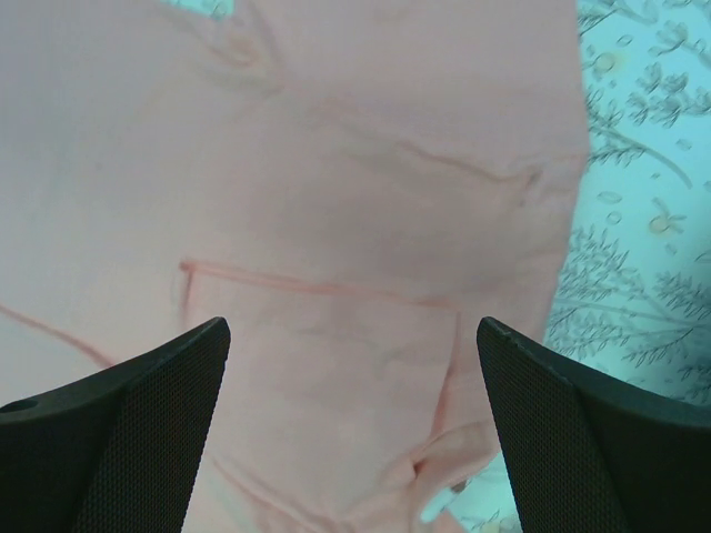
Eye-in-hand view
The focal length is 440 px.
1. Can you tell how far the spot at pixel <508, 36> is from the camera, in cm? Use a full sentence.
The distance from the camera to the spot at pixel <508, 36> is 23.4 cm.
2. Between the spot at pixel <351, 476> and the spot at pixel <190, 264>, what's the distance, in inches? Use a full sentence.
As the crow flies, the spot at pixel <351, 476> to the spot at pixel <190, 264> is 6.8 in.
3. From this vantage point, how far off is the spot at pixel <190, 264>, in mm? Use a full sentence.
The depth of the spot at pixel <190, 264> is 288 mm.
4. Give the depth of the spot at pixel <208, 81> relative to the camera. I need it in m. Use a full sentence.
Relative to the camera, the spot at pixel <208, 81> sits at a depth of 0.272 m.
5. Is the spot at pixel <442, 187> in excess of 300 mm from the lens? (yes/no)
No
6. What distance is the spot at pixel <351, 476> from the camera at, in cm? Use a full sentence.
From where the picture was taken, the spot at pixel <351, 476> is about 27.9 cm away.
